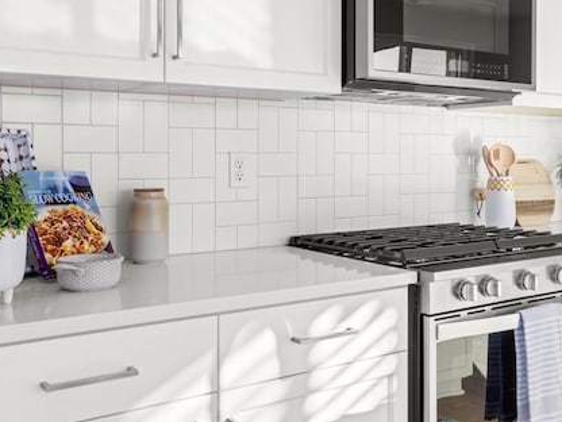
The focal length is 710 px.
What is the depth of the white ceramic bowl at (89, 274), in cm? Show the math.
Edges: (54, 269), (122, 263)
True size parallel to the image plane ≈ 15.9 cm
Size in pixels = √((122 − 54)² + (269 − 263)²) = 68 px
Depth = focal length × true size ÷ size in pixels = 710 × 15.9 ÷ 68 = 166.0 cm
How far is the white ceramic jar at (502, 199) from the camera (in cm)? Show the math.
Edges: (499, 176), (500, 228)
True size parallel to the image plane ≈ 20.8 cm
Size in pixels = √((500 − 499)² + (228 − 176)²) = 52 px
Depth = focal length × true size ÷ size in pixels = 710 × 20.8 ÷ 52 = 284.0 cm
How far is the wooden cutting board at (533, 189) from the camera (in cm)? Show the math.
Edges: (530, 158), (538, 228)
True size parallel to the image plane ≈ 30.9 cm
Size in pixels = √((538 − 530)² + (228 − 158)²) = 70 px
Depth = focal length × true size ÷ size in pixels = 710 × 30.9 ÷ 70 = 313.4 cm
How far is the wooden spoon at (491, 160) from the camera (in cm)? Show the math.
Edges: (489, 147), (492, 176)
True size parallel to the image plane ≈ 11.8 cm
Size in pixels = √((492 − 489)² + (176 − 147)²) = 29 px
Depth = focal length × true size ÷ size in pixels = 710 × 11.8 ÷ 29 = 288.9 cm
